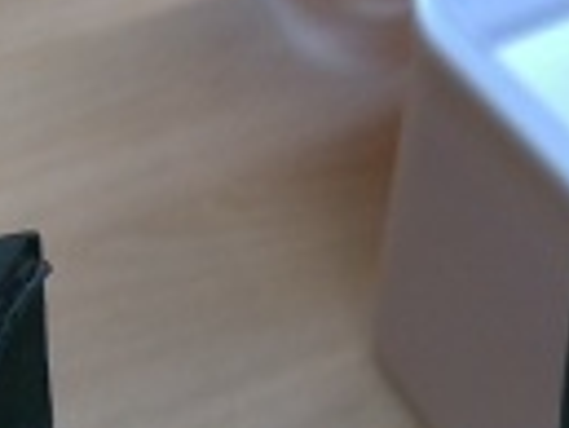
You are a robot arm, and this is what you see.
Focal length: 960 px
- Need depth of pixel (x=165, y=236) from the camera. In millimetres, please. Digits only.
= 314
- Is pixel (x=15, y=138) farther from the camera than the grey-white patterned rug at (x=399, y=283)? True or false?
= not in view
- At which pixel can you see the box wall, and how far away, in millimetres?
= (x=474, y=293), 224 millimeters
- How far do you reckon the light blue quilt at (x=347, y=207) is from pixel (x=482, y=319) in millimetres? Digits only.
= not in the image
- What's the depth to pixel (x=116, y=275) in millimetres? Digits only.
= 304
